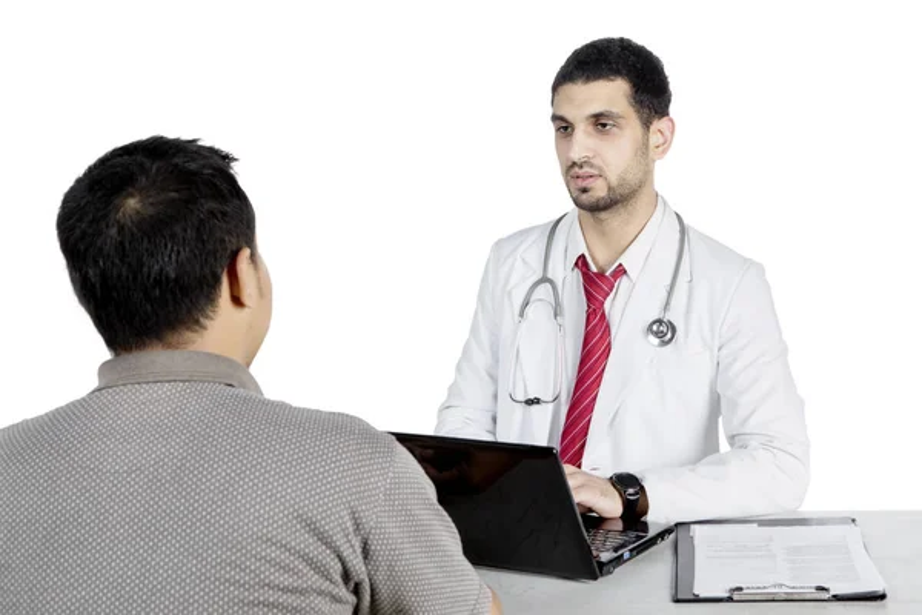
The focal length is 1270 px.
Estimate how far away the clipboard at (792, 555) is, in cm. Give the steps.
Endpoints: (674, 562), (872, 561)
Actual size ≈ 27.9 cm
Apparent size = √((872 − 674)² + (562 − 561)²) = 198 px
Depth = focal length × actual size ÷ apparent size = 1270 × 27.9 ÷ 198 = 179.0 cm
